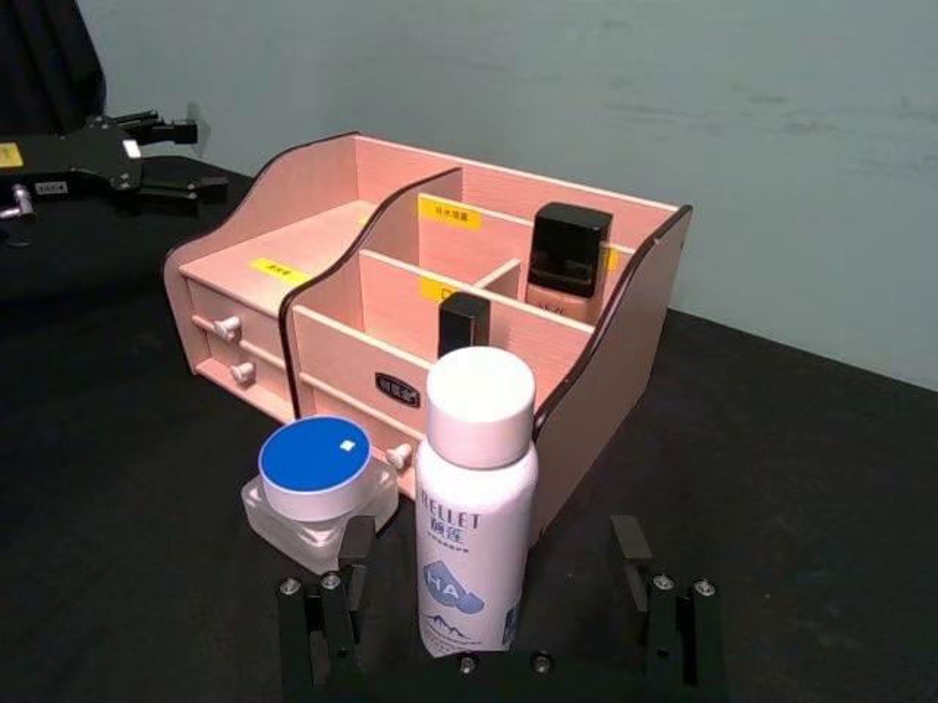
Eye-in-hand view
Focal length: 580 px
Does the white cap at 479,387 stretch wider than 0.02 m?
yep
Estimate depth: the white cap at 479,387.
0.181 m
